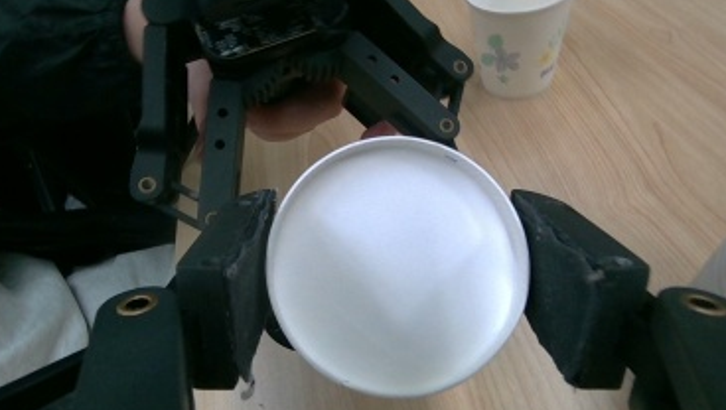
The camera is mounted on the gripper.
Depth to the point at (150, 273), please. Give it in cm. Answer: 33.8 cm, roughly.
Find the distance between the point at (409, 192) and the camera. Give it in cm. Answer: Maybe 8.9 cm.
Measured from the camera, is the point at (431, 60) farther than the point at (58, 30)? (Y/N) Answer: N
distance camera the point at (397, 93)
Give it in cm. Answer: 14.2 cm.
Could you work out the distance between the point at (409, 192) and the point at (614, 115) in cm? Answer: Just about 26.8 cm.
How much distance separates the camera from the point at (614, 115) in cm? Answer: It's roughly 29.4 cm from the lens.
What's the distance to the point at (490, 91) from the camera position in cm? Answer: Looks like 33.1 cm.
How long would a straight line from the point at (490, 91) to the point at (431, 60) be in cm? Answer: The distance is about 20.1 cm.
